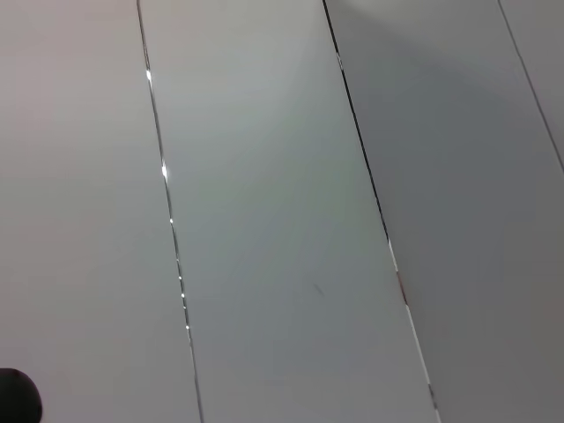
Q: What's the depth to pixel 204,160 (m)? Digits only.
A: 0.929
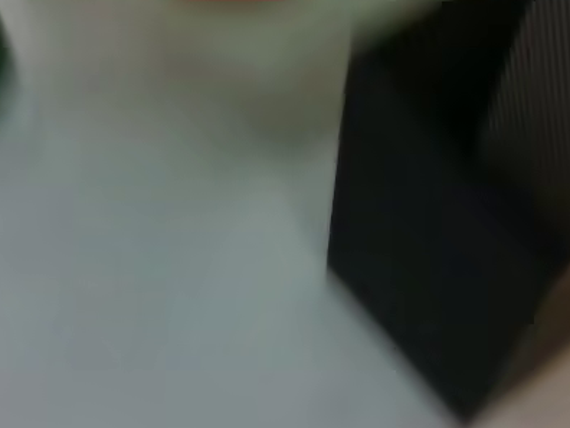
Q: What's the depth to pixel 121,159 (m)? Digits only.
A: 0.312
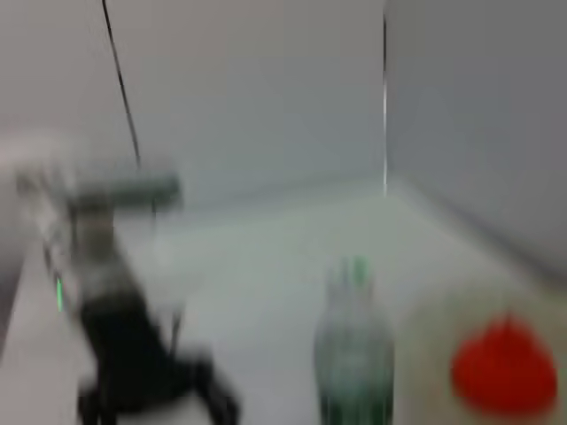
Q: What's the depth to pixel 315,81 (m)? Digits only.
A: 0.828
